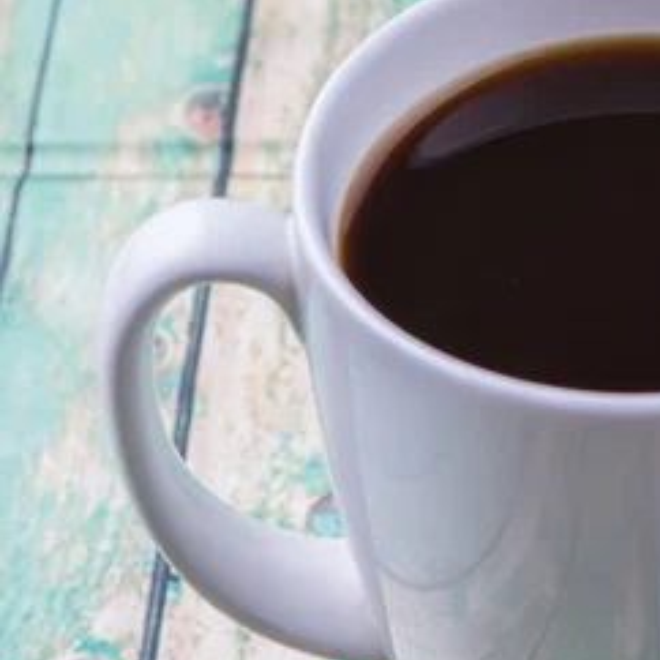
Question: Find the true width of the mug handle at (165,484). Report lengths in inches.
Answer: about 1.2 inches

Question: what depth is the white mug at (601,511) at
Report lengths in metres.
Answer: about 0.432 metres

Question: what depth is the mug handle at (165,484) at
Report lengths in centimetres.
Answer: about 47.0 centimetres

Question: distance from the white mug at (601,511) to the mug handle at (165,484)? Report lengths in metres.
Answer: about 0.069 metres

